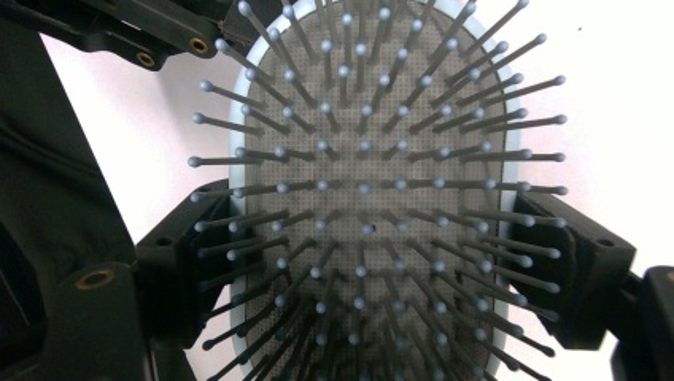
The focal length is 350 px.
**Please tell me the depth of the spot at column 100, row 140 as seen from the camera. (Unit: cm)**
16.4

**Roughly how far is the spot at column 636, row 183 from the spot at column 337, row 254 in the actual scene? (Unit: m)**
0.148

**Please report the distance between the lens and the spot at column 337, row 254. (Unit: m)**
0.081

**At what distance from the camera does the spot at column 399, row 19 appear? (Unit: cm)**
8.0

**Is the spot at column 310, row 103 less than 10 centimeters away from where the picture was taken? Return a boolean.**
True

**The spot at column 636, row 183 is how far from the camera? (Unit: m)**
0.149

